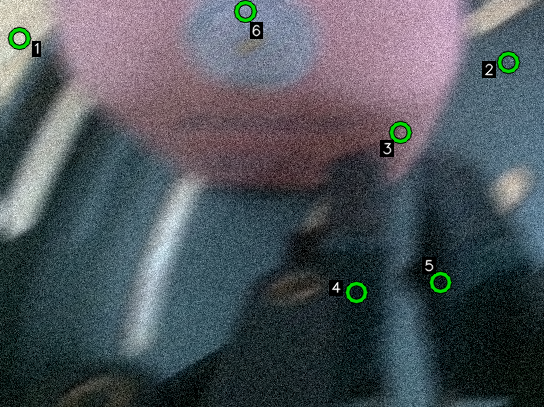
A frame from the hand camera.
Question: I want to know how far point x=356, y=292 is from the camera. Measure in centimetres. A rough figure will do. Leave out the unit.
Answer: 8

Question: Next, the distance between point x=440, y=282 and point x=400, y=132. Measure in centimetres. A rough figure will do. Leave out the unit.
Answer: 3

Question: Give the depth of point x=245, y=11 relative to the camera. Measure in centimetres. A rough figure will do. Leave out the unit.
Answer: 9

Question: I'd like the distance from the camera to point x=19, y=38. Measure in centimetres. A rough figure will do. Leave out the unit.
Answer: 18

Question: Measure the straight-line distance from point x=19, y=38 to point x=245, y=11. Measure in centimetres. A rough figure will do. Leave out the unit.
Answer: 12

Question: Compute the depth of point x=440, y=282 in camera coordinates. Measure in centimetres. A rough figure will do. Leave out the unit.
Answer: 8

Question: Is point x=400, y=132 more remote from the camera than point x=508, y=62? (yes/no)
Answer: No

